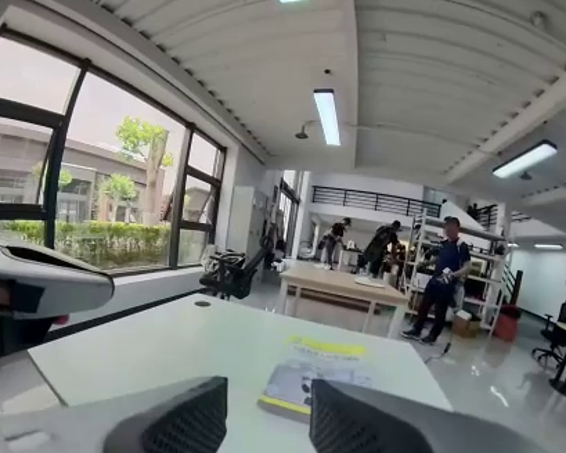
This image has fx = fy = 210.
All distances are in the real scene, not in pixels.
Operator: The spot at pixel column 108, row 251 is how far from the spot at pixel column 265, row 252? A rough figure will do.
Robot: 1.9 m
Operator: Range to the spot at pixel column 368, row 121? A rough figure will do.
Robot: 2.9 m
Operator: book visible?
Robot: Yes
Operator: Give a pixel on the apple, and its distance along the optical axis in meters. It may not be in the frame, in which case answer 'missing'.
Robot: missing
